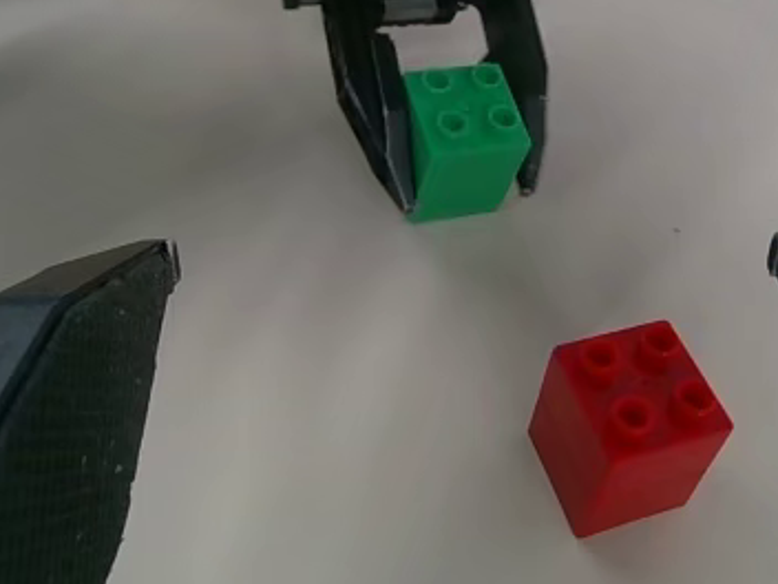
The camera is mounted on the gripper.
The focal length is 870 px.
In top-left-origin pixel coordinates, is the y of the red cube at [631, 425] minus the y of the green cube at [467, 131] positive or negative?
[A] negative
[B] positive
[B]
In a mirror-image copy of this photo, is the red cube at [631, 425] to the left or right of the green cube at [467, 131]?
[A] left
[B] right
[A]
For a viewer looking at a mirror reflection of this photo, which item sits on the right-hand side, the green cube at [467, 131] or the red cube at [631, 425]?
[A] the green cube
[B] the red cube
[A]
